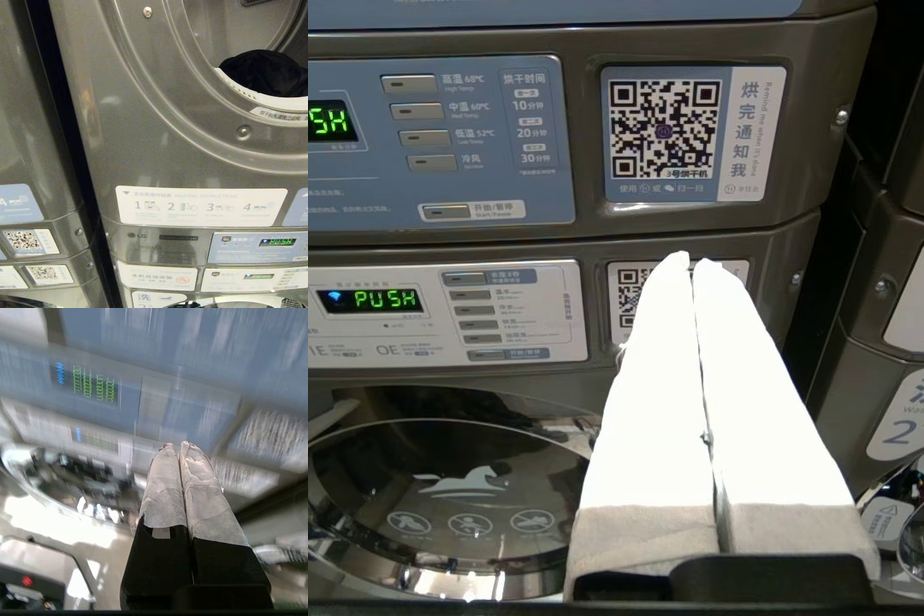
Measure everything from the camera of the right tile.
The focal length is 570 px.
The breadth of the QR sticker near column 682, row 132 is about 99 mm.
